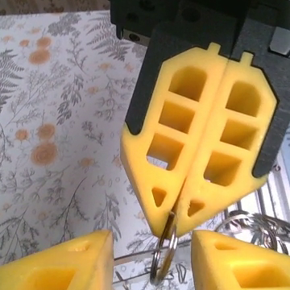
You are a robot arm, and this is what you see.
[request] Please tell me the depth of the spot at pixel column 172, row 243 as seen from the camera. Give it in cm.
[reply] Around 10 cm
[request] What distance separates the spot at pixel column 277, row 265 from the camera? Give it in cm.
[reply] Around 7 cm
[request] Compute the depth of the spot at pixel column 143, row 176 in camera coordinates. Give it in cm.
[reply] Around 10 cm
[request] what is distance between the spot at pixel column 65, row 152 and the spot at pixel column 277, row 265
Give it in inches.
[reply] Around 17 in
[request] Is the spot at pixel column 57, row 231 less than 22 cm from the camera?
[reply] No
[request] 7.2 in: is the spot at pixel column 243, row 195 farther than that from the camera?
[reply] No
